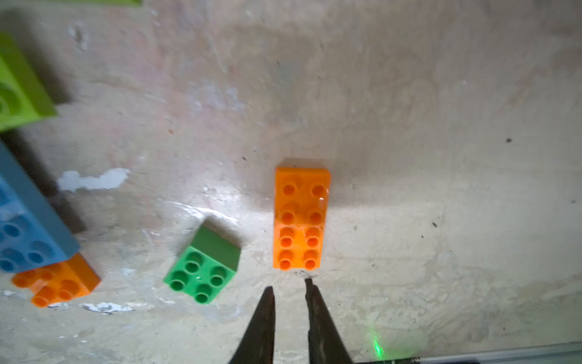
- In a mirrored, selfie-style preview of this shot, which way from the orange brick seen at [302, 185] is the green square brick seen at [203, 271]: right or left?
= right
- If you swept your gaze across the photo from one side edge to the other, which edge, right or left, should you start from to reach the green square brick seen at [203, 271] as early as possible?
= left
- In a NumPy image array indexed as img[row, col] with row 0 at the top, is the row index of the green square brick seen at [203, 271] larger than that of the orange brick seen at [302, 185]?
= yes
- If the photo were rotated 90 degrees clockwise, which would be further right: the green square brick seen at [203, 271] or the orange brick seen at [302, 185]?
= the orange brick
